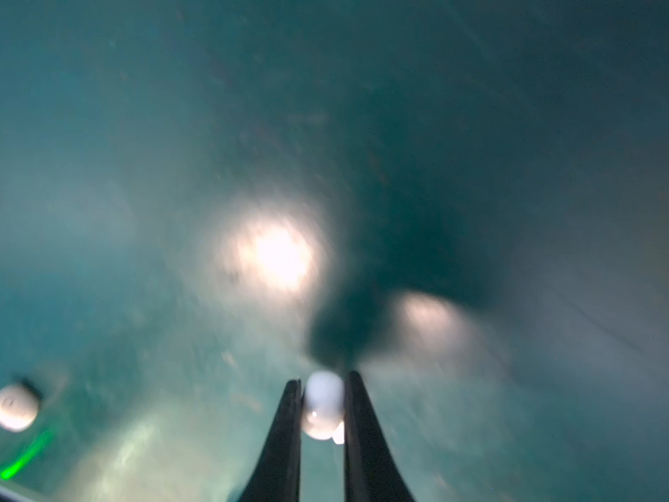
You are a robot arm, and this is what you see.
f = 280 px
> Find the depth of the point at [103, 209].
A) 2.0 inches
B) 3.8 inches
B
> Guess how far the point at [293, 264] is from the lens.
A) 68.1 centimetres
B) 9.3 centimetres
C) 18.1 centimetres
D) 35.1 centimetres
B
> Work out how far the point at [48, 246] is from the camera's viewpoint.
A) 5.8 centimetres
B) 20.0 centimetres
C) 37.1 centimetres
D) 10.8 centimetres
D
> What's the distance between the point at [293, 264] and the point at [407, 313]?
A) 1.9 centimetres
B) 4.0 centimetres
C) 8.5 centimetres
B
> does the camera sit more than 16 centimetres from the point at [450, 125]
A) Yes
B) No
B
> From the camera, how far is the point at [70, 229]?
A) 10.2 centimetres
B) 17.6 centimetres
A
